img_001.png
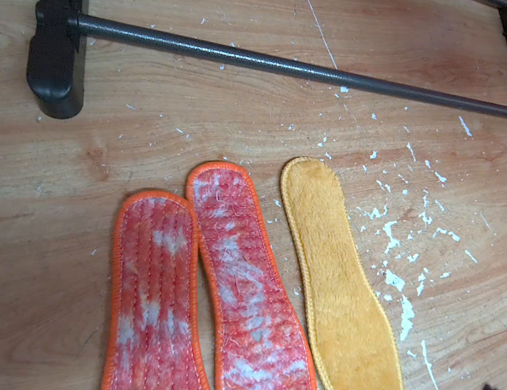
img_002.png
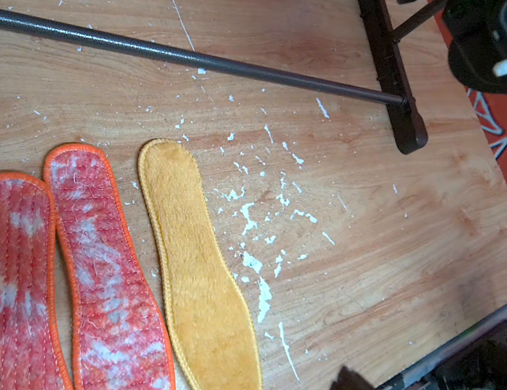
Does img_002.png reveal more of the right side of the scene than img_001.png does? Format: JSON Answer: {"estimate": "yes"}
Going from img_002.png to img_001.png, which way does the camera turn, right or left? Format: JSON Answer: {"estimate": "left"}
